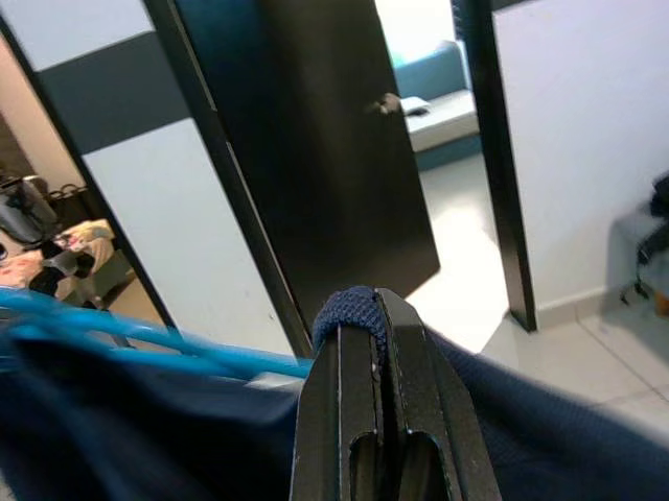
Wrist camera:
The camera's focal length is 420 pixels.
**What's the camera depth reading for the spot at (61, 130)?**
About 106.5 cm.

**If I'm looking through this camera, how far away is the spot at (114, 224)?**
About 115.0 cm.

**From the camera, how far is the spot at (614, 352)?**
Its depth is about 113.7 cm.

**Estimate the distance that separates the spot at (614, 352) and the spot at (168, 301).**
Close to 125.7 cm.

